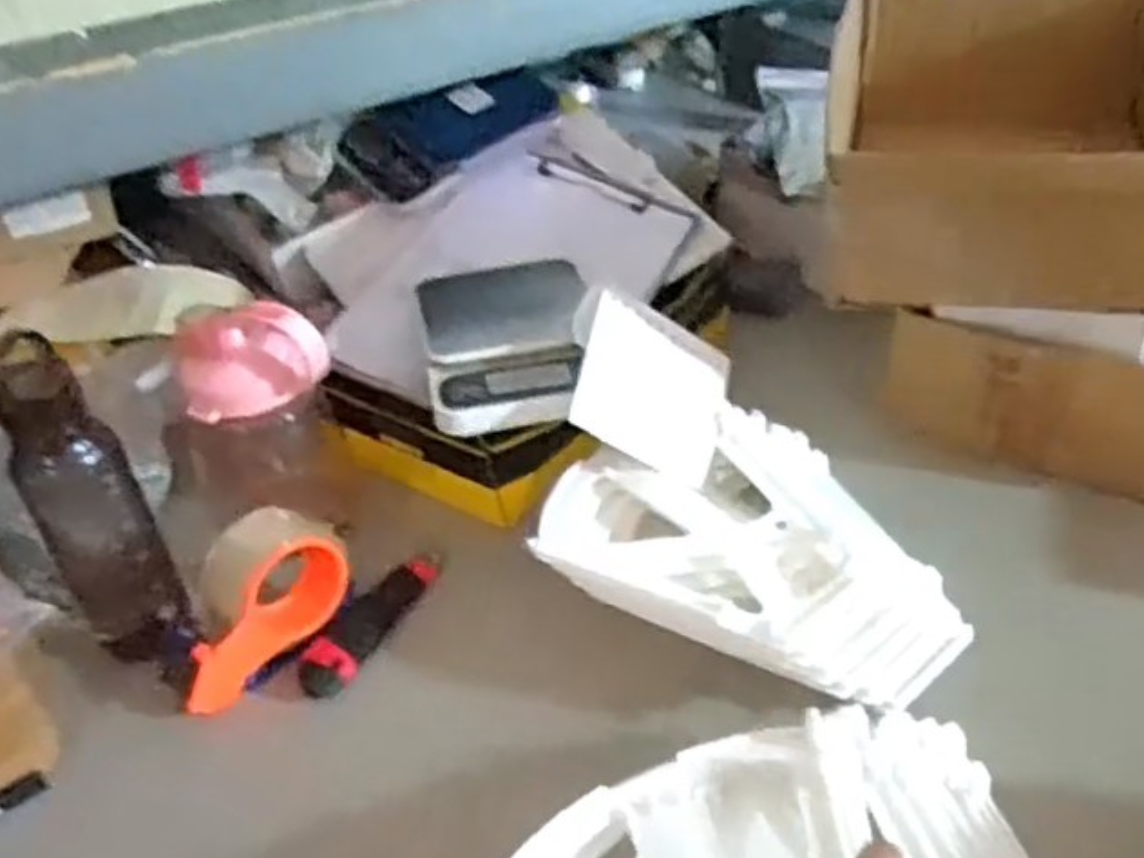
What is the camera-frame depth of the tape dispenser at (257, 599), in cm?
76.8
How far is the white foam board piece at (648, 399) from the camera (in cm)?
84.4
